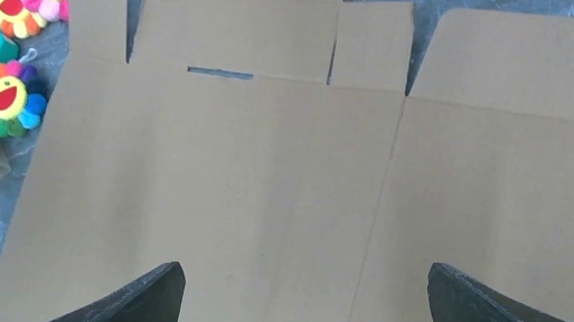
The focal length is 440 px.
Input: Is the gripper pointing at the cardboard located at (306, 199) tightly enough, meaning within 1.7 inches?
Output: Nope
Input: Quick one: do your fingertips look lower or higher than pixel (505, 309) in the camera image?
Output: Higher
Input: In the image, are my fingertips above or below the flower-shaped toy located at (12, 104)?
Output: Below
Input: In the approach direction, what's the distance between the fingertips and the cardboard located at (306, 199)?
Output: 4.8 inches
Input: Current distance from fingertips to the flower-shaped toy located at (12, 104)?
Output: 14.6 inches
